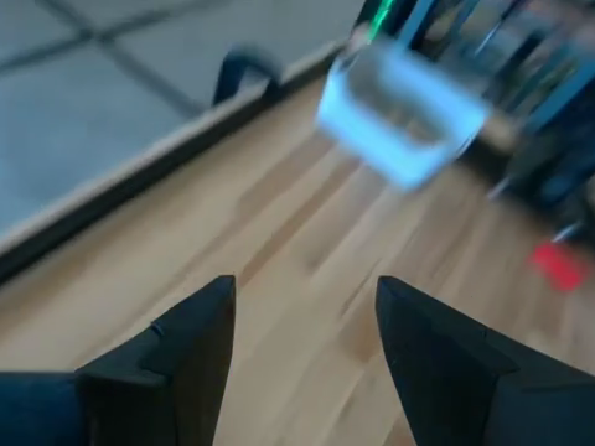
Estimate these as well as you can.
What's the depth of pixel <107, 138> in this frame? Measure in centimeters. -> The depth of pixel <107, 138> is 160.2 centimeters.
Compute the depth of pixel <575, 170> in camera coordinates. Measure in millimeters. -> The estimated depth of pixel <575, 170> from the camera is 556 millimeters.
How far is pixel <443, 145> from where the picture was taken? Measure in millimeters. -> The range from the camera to pixel <443, 145> is 591 millimeters.
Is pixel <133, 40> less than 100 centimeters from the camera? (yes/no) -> No.
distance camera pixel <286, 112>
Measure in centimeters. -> The depth of pixel <286, 112> is 56.5 centimeters.
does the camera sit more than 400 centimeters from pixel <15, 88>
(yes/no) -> No.
